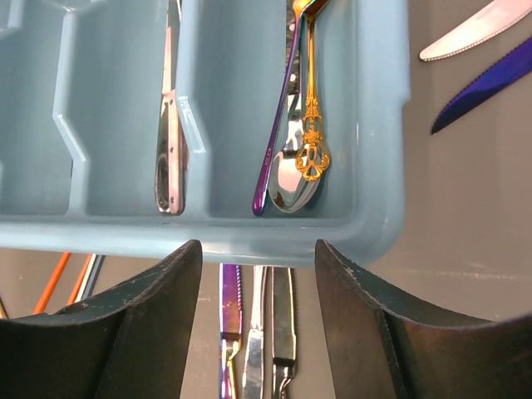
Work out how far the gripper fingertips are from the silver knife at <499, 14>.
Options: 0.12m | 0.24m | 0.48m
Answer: 0.24m
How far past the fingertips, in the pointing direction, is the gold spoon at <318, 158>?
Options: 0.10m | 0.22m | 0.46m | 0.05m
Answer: 0.10m
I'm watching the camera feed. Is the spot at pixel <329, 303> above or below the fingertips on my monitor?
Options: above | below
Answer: below
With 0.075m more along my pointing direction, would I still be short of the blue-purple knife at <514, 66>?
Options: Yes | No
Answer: Yes
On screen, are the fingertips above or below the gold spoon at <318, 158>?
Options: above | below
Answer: below
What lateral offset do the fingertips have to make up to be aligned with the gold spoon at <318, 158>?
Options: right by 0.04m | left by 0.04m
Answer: right by 0.04m
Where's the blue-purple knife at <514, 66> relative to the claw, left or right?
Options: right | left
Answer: right
